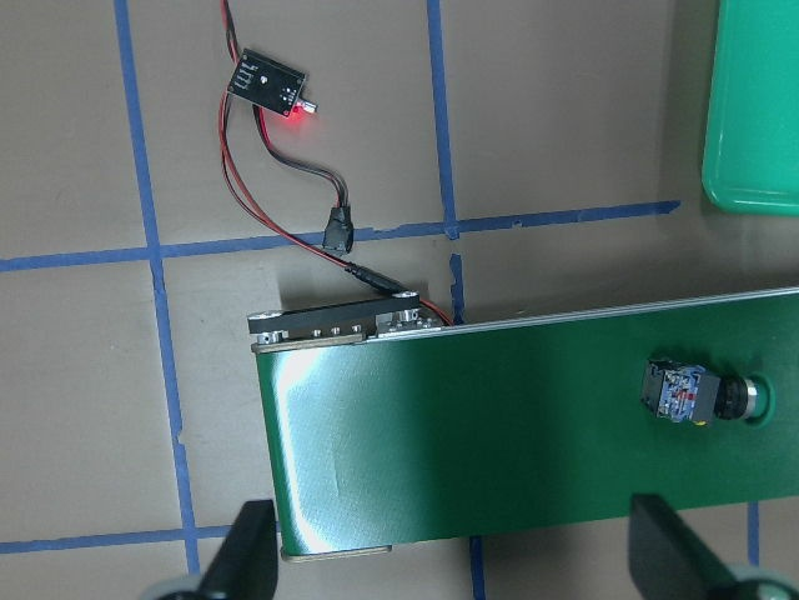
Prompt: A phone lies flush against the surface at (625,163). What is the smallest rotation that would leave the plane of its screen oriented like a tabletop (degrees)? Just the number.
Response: 0

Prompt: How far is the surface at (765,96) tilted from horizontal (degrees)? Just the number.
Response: 1

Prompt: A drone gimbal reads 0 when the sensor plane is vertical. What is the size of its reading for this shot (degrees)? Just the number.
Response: 84

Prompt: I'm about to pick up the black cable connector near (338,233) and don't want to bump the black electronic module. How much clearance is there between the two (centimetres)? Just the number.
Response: 7.5

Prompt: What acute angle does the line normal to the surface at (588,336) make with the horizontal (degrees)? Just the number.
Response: 89

